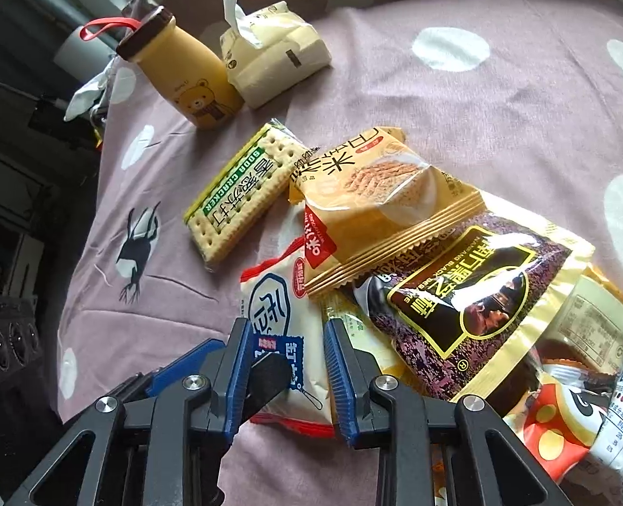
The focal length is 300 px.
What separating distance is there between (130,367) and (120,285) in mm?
86

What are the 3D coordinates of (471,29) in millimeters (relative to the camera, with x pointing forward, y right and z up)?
(175, 146, 194)

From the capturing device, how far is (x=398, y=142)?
0.444ft

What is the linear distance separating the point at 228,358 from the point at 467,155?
16.0 cm

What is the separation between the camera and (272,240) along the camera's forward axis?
19.0 cm

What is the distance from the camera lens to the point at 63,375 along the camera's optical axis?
256 millimetres

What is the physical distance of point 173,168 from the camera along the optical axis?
0.907ft

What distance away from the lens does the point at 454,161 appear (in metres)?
0.151

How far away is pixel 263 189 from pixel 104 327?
219 millimetres

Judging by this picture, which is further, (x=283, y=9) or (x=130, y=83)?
(x=130, y=83)

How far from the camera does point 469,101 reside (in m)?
0.158

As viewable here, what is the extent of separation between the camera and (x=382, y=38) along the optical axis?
208mm

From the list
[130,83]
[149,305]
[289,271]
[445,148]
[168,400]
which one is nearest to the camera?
[168,400]

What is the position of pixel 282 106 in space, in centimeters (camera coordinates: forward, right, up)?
(23.4, -2.3, 12.7)

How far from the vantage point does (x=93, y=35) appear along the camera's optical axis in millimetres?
159

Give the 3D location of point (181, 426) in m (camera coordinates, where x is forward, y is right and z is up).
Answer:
(0.059, -0.031, -0.043)

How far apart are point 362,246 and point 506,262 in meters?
0.061

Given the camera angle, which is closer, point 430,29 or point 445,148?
point 445,148

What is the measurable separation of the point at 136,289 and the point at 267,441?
0.594 ft

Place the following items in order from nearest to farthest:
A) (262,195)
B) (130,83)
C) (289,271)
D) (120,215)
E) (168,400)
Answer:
1. (168,400)
2. (289,271)
3. (262,195)
4. (120,215)
5. (130,83)

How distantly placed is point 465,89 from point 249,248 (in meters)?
0.188

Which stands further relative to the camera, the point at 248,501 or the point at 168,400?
the point at 248,501

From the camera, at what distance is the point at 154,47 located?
18.2 cm
